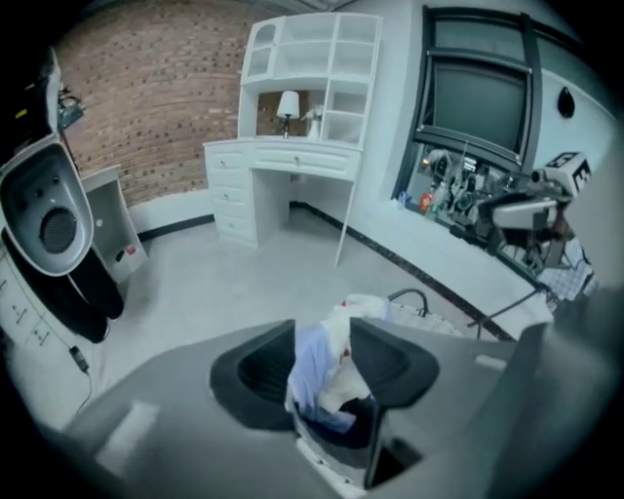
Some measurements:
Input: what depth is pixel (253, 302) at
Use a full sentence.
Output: The photo places pixel (253, 302) at a depth of 70.5 cm.
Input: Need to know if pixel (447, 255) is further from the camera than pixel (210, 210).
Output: no
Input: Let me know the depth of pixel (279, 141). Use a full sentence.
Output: Pixel (279, 141) sits 64.3 cm from the camera.
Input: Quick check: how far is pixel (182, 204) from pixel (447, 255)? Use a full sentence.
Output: The 3D distance between pixel (182, 204) and pixel (447, 255) comes to 222.0 cm.
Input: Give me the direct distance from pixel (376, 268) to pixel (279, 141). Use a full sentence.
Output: Going straight from pixel (376, 268) to pixel (279, 141) covers 104.2 cm.
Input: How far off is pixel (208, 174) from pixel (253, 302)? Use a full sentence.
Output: The vector from pixel (253, 302) to pixel (208, 174) has a length of 89.5 cm.
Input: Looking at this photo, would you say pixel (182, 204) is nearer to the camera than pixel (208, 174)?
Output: no
